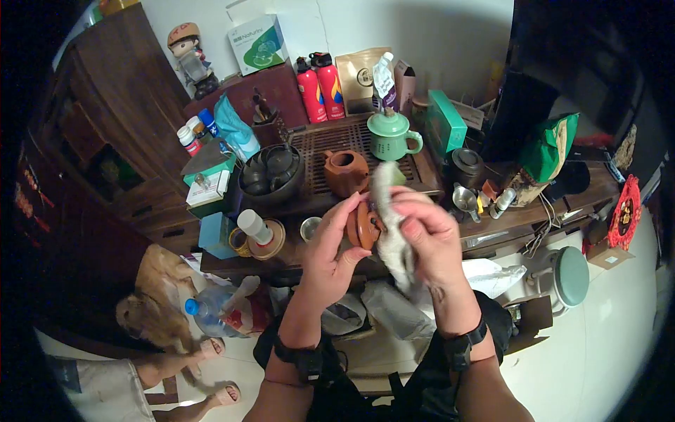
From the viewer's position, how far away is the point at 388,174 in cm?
26.8

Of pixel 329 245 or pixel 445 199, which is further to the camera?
pixel 445 199

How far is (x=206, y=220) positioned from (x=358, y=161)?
41.1 centimetres

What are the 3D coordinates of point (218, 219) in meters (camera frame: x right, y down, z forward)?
(-0.324, 0.009, 0.487)

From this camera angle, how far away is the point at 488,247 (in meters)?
0.67

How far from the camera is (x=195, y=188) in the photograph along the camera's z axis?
501mm

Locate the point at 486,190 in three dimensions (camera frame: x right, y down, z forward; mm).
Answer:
(372, -68, 481)

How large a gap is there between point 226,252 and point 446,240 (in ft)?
1.68

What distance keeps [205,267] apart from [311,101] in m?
0.62

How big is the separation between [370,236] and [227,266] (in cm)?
52.3

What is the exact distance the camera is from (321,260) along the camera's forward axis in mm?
228

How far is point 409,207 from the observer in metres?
0.20

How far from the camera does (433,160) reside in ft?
1.95

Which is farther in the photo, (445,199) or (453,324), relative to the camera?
(445,199)

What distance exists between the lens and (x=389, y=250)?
0.24m

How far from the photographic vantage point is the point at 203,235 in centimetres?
47.3

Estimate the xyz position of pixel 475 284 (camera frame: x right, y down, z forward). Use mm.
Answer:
(392, 206, 546)

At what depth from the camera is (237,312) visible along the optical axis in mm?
550

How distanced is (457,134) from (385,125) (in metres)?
0.17

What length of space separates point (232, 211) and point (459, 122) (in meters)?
0.61
